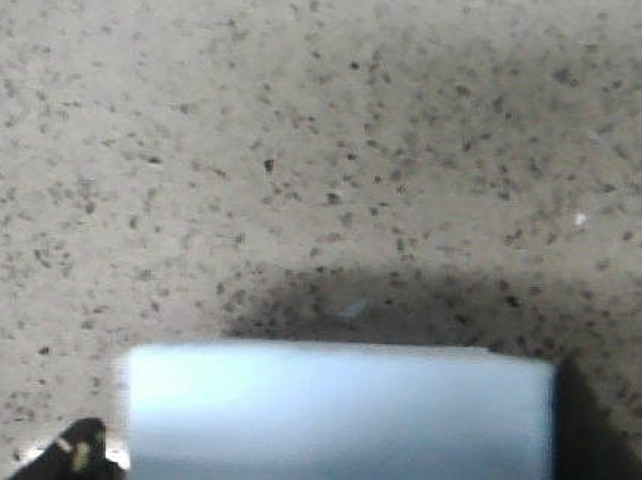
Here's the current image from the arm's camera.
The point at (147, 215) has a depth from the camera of 168 millimeters.
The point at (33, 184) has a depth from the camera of 170 millimeters.
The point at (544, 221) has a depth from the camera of 163 millimeters.
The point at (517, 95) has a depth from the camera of 166 millimeters.
